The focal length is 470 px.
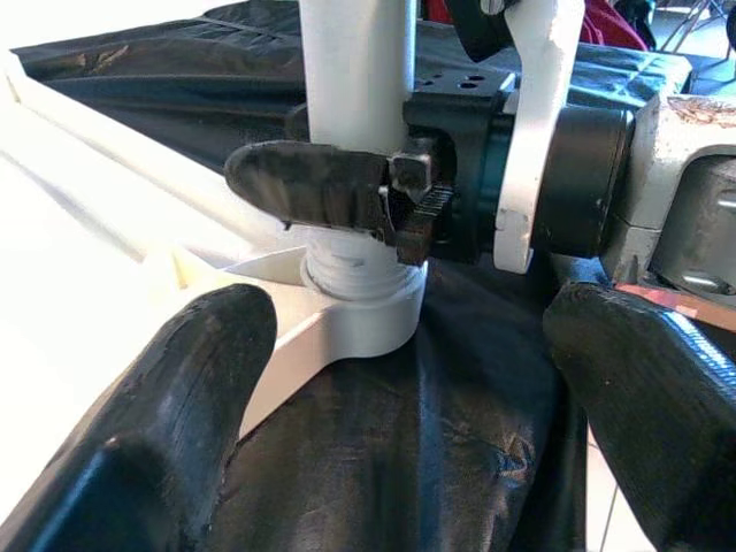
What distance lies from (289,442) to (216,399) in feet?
0.354

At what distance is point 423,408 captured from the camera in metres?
0.182

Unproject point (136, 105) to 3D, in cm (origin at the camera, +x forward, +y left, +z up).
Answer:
(38.9, 19.8, 14.0)

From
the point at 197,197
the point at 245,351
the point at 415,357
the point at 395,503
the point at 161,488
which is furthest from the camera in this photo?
the point at 197,197

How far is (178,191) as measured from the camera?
267mm

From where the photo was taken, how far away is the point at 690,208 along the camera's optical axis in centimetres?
11.7

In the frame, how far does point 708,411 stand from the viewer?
6.0 cm

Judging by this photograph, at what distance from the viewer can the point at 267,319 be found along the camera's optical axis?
0.094 meters

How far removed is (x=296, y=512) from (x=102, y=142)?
0.270 metres

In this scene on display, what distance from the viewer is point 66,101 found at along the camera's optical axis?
0.323m

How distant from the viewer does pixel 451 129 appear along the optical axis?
13.1 cm

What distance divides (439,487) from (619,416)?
0.098 metres

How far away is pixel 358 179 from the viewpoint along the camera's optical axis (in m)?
0.127

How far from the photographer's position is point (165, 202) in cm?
26.1

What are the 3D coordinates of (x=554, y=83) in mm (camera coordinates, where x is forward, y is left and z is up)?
(114, -44, 46)

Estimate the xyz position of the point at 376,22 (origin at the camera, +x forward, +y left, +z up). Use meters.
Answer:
(0.123, -0.001, 0.066)

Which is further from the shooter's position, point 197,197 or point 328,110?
point 197,197

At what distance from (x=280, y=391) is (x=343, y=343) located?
0.033 meters

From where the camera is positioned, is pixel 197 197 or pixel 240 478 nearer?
pixel 240 478

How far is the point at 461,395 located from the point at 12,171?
31.8cm

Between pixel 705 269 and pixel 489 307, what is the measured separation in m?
0.109

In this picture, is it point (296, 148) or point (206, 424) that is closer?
point (206, 424)

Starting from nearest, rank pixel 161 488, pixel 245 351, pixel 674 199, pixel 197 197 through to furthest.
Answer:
pixel 161 488 → pixel 245 351 → pixel 674 199 → pixel 197 197
